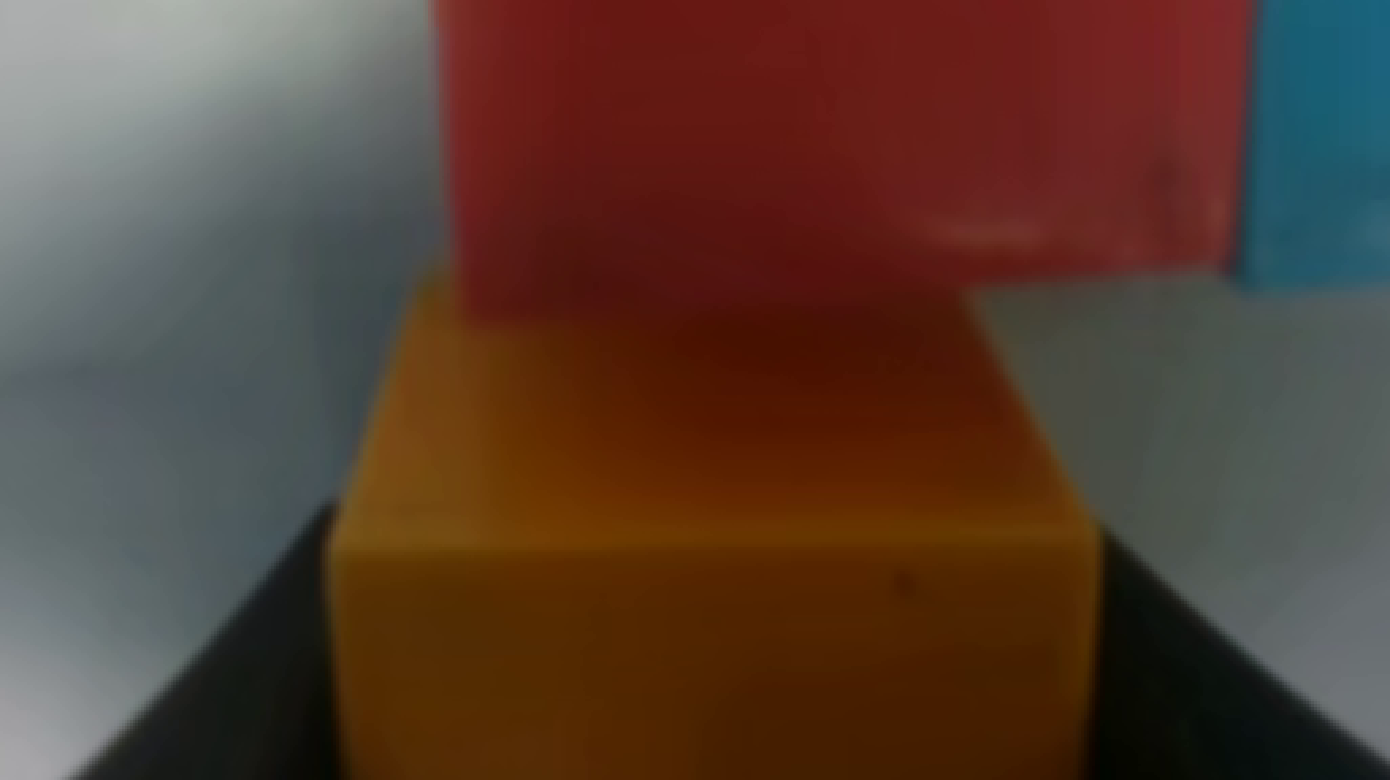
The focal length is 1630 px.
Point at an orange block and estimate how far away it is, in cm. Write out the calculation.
Location: (754, 561)
Opposite edges: (331, 545), (1098, 545)
Apparent size = 1098 - 331 = 767 px
Actual size ≈ 4.2 cm
Depth = focal length · actual size / apparent size = 1630 · 4.2 / 767 = 8.9 cm
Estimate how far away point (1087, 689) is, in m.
0.09
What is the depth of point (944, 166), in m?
0.09
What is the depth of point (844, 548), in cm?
8.9
